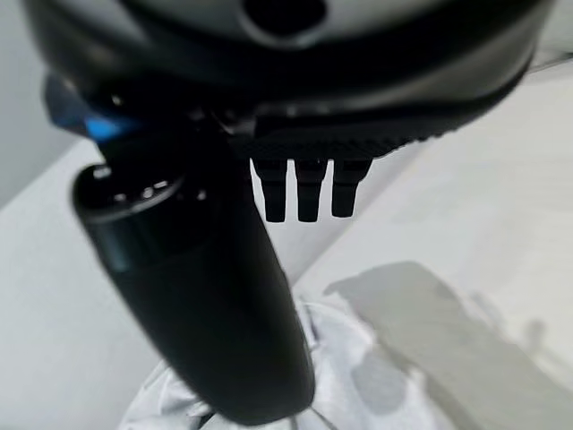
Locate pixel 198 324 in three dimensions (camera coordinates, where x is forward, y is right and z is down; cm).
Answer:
(6.5, -2.1, 2.4)

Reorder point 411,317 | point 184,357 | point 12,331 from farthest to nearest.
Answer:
point 12,331 → point 411,317 → point 184,357

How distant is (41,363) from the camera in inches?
15.43

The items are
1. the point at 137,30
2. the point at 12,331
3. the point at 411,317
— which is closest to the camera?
the point at 137,30

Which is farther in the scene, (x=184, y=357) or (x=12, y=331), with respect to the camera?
(x=12, y=331)

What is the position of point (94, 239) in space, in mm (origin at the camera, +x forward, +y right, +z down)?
(54, -38, 3)

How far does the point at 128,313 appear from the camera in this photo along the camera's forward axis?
415 mm

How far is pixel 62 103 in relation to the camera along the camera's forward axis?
61 millimetres

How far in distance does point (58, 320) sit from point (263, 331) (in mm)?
473

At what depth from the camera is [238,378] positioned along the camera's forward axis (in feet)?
0.26

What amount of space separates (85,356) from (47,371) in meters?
0.06

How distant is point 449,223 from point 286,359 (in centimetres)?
31.9

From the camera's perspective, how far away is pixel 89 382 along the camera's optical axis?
1.335ft

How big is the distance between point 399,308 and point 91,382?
45.8 centimetres

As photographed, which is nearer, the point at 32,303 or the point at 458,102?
the point at 458,102

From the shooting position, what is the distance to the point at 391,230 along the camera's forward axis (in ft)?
1.27

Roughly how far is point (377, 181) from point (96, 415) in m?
0.60

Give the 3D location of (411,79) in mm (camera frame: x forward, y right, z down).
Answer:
(53, 25, -28)

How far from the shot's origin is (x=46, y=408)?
395mm

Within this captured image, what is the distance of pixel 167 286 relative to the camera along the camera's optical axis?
59 millimetres

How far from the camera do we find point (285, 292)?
0.261 ft

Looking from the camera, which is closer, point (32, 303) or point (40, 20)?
point (40, 20)

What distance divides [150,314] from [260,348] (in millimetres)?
30
